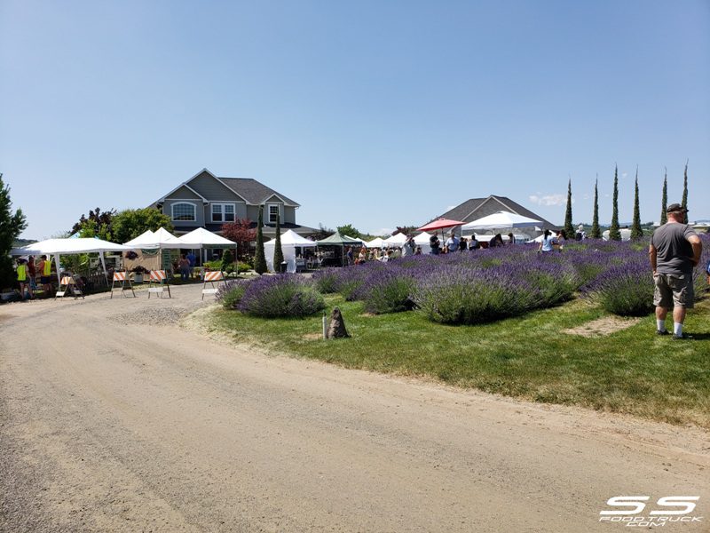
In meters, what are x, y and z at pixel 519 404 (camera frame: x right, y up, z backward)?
(1.78, -1.49, -5.37)

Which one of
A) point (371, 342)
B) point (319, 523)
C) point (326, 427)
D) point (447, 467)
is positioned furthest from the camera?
point (371, 342)

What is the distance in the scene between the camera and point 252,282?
45.9 feet

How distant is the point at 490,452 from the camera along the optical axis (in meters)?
4.21

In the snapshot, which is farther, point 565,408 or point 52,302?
point 52,302

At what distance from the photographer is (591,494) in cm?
343

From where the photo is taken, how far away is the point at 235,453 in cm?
434

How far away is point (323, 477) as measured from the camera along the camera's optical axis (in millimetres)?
3840

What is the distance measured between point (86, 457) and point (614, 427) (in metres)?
4.77

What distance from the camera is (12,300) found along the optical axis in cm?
2088

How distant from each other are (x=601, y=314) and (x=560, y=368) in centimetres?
331

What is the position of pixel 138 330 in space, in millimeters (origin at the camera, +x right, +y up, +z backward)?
(-5194, -1525, -11922)

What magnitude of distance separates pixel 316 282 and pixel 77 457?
490 inches

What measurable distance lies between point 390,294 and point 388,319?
0.95 metres

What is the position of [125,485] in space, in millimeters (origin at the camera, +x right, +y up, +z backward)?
(-1768, -1686, -3822)

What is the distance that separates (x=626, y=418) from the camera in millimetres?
4750

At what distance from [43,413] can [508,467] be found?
5072 mm

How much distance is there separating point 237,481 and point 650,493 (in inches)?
117

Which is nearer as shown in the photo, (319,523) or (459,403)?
(319,523)

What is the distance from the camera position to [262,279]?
1396cm

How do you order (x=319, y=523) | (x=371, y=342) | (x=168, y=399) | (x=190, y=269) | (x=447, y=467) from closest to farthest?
(x=319, y=523), (x=447, y=467), (x=168, y=399), (x=371, y=342), (x=190, y=269)

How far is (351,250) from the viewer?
133 ft
